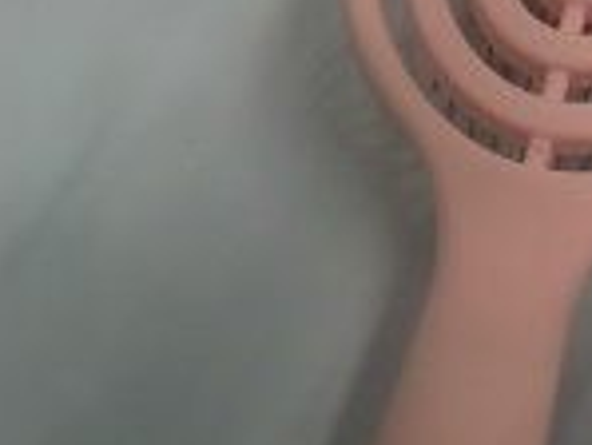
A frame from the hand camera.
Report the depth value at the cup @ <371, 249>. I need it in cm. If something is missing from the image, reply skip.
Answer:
skip
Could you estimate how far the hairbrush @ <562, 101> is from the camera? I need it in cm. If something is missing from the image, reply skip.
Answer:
12.2 cm
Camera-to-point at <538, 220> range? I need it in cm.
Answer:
12.1 cm
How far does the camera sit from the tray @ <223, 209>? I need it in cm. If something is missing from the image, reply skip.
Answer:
skip
